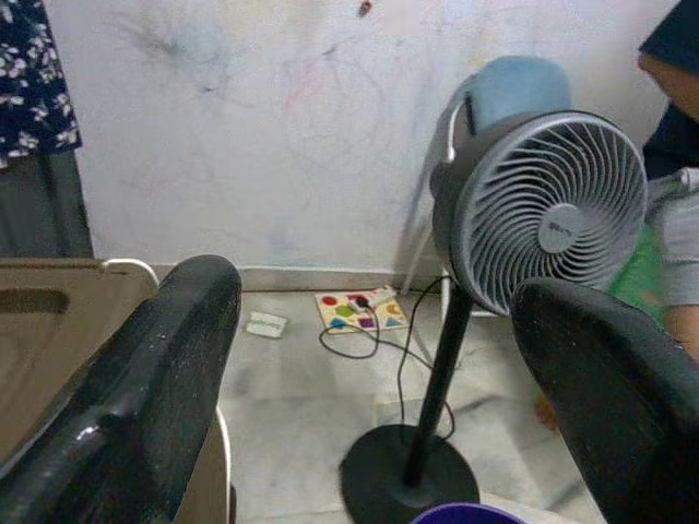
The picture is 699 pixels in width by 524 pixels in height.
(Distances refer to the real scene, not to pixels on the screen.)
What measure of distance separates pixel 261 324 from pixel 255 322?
21 millimetres

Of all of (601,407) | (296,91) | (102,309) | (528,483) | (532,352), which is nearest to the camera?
(601,407)

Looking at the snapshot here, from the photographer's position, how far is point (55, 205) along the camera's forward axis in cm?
106.4

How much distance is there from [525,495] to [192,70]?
1250 millimetres

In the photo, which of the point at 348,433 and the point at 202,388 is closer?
the point at 202,388

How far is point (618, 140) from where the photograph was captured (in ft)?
1.703

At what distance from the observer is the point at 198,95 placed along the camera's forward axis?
44.88 inches

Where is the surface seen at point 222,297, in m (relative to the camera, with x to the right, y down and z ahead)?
(-0.026, 0.007, 0.087)

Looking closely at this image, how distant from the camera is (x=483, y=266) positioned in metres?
0.543

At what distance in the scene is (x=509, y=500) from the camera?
0.930m

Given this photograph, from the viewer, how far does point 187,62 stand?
110.0 centimetres

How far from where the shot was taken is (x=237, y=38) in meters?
1.096

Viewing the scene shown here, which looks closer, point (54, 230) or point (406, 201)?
point (54, 230)

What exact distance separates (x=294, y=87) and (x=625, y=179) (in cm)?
87.4

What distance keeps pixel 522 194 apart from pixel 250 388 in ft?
2.673

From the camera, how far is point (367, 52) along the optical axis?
45.98 inches

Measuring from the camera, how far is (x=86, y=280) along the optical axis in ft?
0.898

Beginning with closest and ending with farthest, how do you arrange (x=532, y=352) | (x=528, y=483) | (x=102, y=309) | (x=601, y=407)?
(x=601, y=407), (x=532, y=352), (x=102, y=309), (x=528, y=483)

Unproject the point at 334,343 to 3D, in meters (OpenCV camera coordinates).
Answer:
(-0.053, 0.232, 1.261)

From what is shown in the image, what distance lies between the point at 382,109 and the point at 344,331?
2.093 feet

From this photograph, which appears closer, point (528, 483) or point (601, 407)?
point (601, 407)

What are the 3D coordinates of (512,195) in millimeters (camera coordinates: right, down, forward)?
(182, -74, 511)

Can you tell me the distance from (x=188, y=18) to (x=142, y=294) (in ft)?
3.327
